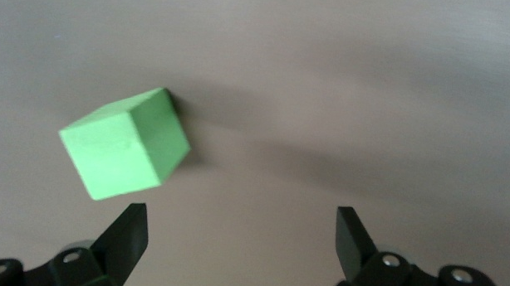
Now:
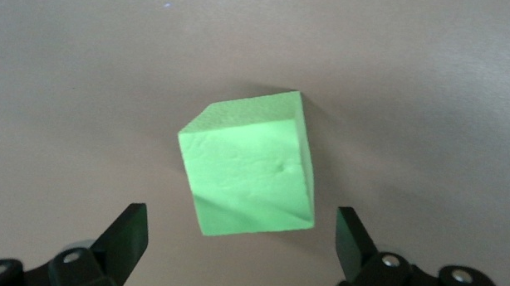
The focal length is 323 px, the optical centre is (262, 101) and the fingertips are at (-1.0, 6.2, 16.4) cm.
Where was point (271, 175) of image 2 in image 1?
[122, 151]
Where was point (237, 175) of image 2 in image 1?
[102, 154]
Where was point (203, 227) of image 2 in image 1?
[92, 193]
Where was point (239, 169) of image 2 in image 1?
[102, 150]
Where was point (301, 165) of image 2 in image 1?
[139, 142]
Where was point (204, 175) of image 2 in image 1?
[82, 157]
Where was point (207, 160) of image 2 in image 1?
[82, 147]
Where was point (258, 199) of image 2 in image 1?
[119, 169]
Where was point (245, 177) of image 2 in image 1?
[107, 155]
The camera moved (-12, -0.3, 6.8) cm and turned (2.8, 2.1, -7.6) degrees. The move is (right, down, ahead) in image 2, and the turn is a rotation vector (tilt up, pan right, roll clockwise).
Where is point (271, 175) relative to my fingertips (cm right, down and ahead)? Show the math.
Match in image 1: (122, 151)
Lens distortion: small
With the camera's turn undone = (122, 151) rotated by (-2.8, -2.1, 7.6) degrees = (100, 148)
Shift in x = 100 - 271 = -171 px
Pixels from centre = 100 - 262 = -162 px
Depth = (focal length · move right - pixels from centre · move ahead) / shift = (323 · (-12) - (-162) · 6.8) / (-171) = (-3876 - (-1101.6)) / (-171) = -2774.4 / (-171) = 16.2 cm
Right of the camera = (x - centre x) · depth / focal length = (271 - 262) · 16.2 / 323 = 0.5 cm
Down from the camera = (y - centre y) · depth / focal length = (175 - 101) · 16.2 / 323 = 3.7 cm
From the fingertips = (right, down, depth) - fingertips = (0.5, 3.7, 16.2) - (-1.0, 6.2, 16.4) = (1.5, -2.5, -0.2) cm
Between the fingers? no
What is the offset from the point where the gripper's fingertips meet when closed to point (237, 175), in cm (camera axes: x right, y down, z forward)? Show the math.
Match in image 1: (102, 154)
Lens distortion: small
With the camera's turn undone = (102, 154) rotated by (-2.8, -2.1, 7.6) degrees = (79, 148)
Shift in x = 79 - 237 = -158 px
Pixels from centre = 79 - 262 = -183 px
Depth = (focal length · move right - pixels from centre · move ahead) / shift = (323 · (-12) - (-183) · 6.8) / (-158) = (-3876 - (-1244.4)) / (-158) = -2631.6 / (-158) = 16.7 cm
Right of the camera = (x - centre x) · depth / focal length = (237 - 262) · 16.7 / 323 = -1.3 cm
Down from the camera = (y - centre y) · depth / focal length = (175 - 101) · 16.7 / 323 = 3.8 cm
From the fingertips = (right, down, depth) - fingertips = (-1.3, 3.8, 16.7) - (-1.0, 6.2, 16.4) = (-0.3, -2.4, 0.3) cm
Between the fingers? no
